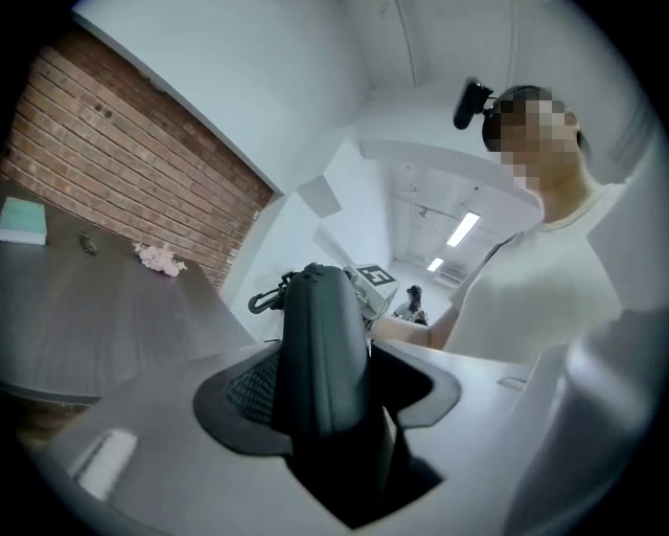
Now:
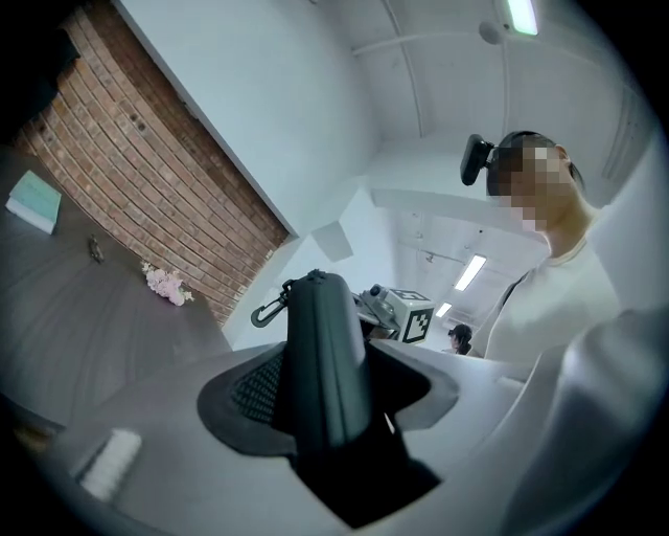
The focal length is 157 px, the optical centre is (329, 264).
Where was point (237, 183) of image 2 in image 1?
[214, 147]
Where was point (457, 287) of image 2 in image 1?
[449, 242]
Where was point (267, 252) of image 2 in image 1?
[253, 213]
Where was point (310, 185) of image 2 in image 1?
[292, 140]
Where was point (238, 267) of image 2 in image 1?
[227, 231]
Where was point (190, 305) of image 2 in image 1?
[185, 274]
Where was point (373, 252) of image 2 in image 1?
[364, 207]
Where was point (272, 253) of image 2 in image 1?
[258, 214]
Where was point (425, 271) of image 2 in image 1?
[419, 226]
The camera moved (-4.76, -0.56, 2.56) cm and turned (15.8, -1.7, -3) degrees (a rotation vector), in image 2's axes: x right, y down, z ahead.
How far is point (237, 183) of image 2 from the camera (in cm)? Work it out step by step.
In image 1: (214, 147)
Lens distortion: too large to triangulate
Depth by eye ≈ 76.4 cm
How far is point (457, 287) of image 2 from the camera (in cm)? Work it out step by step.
In image 1: (449, 242)
Lens distortion: too large to triangulate
Depth by eye ≈ 323.7 cm
